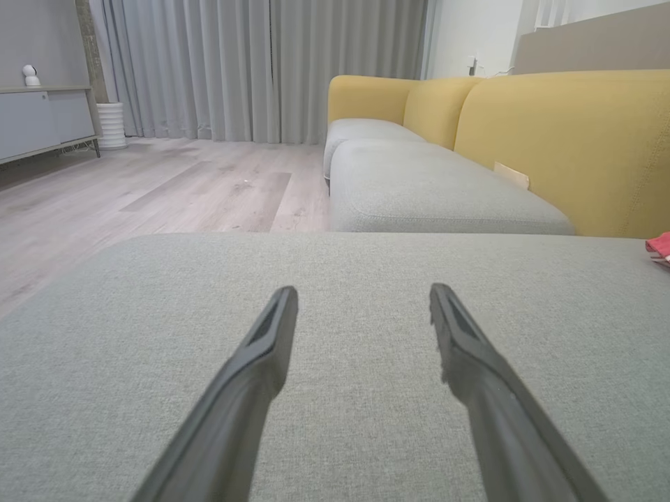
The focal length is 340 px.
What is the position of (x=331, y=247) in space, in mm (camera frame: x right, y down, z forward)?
(-5, -5, 465)

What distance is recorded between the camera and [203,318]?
319 millimetres

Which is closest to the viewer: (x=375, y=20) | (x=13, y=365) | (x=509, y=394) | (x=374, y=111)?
(x=509, y=394)

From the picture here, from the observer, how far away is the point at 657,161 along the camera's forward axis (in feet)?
2.064

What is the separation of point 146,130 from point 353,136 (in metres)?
2.893

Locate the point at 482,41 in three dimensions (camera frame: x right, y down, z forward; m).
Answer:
(0.922, -1.317, 2.090)

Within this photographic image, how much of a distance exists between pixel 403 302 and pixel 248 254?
21.3 cm

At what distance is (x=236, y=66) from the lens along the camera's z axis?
3.477 m

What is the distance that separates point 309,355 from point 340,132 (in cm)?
188.8

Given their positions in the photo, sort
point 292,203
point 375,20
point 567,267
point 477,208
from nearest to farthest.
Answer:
point 567,267 < point 477,208 < point 292,203 < point 375,20

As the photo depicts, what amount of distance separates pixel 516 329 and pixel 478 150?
129.0cm

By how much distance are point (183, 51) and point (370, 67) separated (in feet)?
5.998

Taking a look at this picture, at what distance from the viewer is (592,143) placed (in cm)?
77.5

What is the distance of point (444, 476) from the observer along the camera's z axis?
19.6cm

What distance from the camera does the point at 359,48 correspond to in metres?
3.453

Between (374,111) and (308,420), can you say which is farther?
(374,111)

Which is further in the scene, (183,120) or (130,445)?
(183,120)

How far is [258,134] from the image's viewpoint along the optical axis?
12.361 ft

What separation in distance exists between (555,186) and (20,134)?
2.642 meters

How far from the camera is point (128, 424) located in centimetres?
22.4

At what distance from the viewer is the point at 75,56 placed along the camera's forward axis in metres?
2.868

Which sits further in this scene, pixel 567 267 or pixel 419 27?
pixel 419 27

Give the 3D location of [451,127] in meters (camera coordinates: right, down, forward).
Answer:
(0.596, -0.637, 1.731)
